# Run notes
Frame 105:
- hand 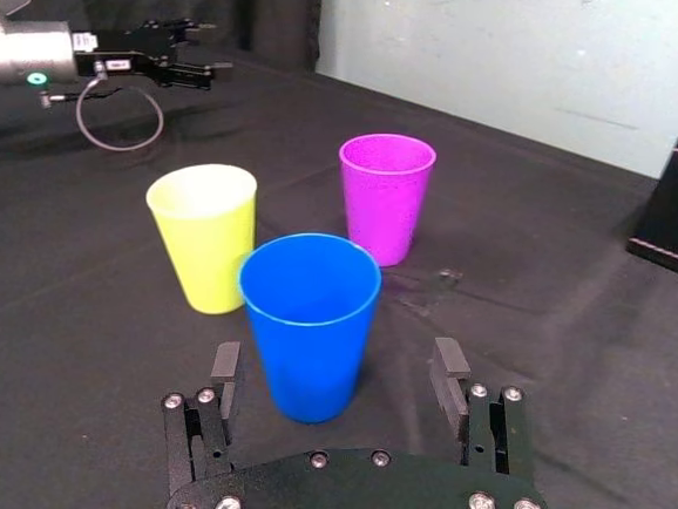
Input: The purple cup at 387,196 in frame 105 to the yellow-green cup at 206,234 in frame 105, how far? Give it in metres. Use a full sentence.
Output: Between the purple cup at 387,196 in frame 105 and the yellow-green cup at 206,234 in frame 105, the distance is 0.119 metres.
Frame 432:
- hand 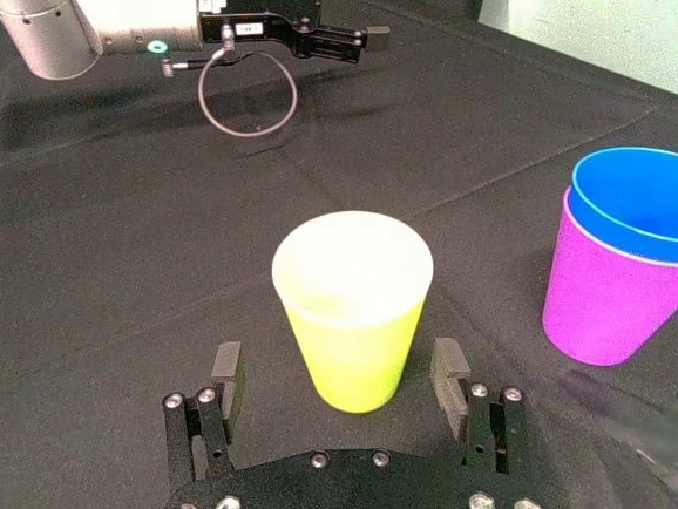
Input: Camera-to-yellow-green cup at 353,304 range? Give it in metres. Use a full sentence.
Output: Seen from the camera, the yellow-green cup at 353,304 lies at a depth of 0.217 metres.
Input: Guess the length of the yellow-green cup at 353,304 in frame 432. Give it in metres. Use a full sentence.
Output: The object referred to as the yellow-green cup at 353,304 in frame 432 is roughly 0.087 metres long.
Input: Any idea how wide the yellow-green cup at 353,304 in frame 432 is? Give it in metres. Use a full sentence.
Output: The yellow-green cup at 353,304 in frame 432 is approximately 0.057 metres in width.
